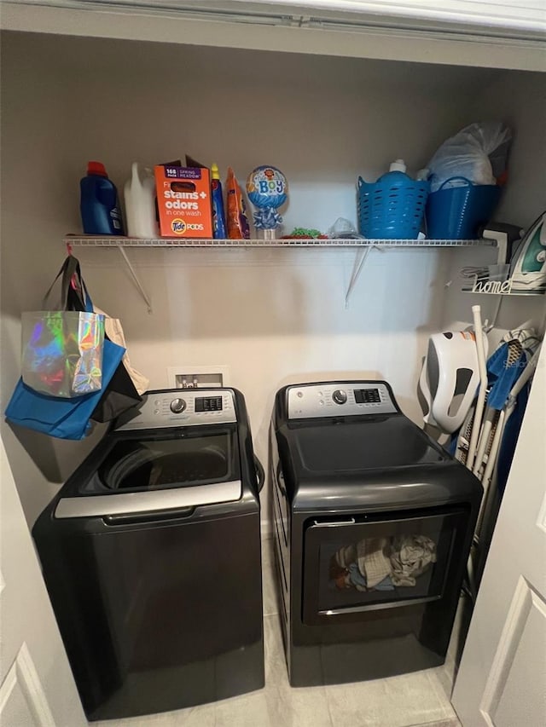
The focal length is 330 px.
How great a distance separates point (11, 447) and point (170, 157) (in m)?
1.26

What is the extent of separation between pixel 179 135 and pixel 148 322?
0.80 metres

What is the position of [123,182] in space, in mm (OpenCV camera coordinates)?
(-625, -755, 1372)

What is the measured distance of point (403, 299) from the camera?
1.68 m

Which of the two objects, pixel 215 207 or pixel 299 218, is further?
pixel 299 218

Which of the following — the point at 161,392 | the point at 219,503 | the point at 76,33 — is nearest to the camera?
the point at 76,33

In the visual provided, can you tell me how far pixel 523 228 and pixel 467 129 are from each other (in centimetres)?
45

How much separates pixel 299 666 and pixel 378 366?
133cm

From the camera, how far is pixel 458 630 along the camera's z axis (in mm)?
1459

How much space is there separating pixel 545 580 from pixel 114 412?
1340mm

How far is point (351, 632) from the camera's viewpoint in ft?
3.82

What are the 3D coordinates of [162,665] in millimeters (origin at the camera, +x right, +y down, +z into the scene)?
(-376, 1028, 1119)

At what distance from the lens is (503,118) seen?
1304mm

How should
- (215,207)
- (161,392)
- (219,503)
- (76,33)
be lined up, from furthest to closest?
1. (161,392)
2. (215,207)
3. (219,503)
4. (76,33)

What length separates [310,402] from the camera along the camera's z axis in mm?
1488

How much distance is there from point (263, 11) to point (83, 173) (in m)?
1.06

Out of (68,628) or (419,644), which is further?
(419,644)

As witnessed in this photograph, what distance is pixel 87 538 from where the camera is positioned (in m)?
0.91

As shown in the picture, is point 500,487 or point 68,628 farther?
point 500,487

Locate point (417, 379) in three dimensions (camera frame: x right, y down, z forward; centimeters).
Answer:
(80, 9, 183)

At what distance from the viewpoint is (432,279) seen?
65.3 inches

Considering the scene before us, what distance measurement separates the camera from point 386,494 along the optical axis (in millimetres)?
984

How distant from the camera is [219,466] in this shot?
1.14 metres
